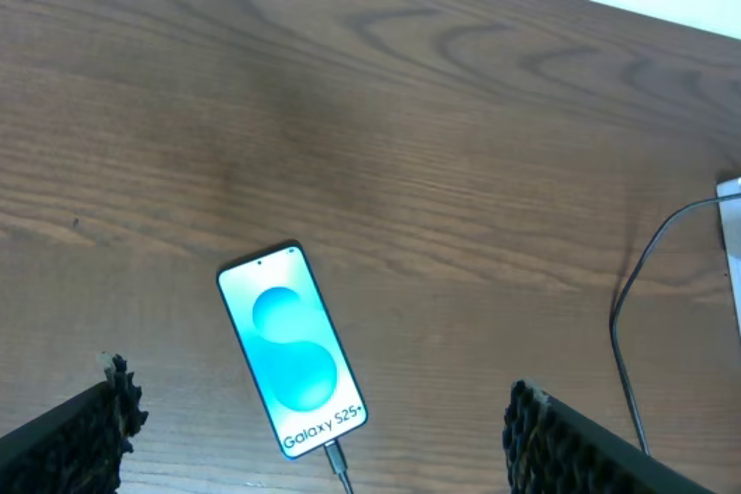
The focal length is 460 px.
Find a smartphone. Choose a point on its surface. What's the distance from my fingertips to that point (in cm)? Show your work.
Where the fingertips would meet: at (318, 414), depth ~ 9.5 cm
Smartphone: at (294, 351), depth ~ 36.6 cm
Ahead = object depth - fingertip depth = 36.6 - 9.5 = 27.1 cm
Right of the fingertips ~ -2.3 cm
Down from the fingertips ~ 4.6 cm
Total distance = sqrt(ahead**2 + right**2 + down**2) = sqrt(27.1**2 + (-2.3)**2 + 4.6**2) = 27.6 cm
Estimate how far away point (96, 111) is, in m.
0.38
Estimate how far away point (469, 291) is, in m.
0.42
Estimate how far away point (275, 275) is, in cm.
37.4
